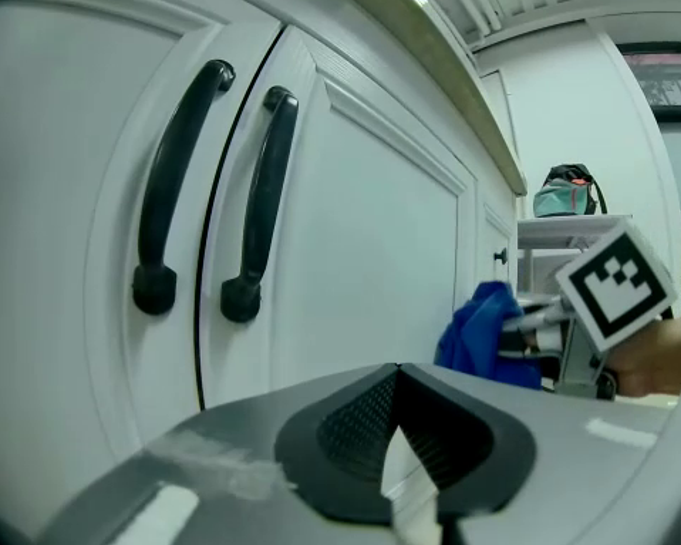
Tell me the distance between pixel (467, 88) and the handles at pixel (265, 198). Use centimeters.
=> About 31 centimeters.
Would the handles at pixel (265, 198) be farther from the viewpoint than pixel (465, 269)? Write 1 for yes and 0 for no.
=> 0
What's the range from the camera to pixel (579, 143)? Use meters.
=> About 0.70 meters.
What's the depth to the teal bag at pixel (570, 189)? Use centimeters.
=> About 54 centimeters.
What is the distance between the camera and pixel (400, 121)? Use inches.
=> About 6 inches.
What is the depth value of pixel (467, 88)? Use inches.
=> About 8 inches.
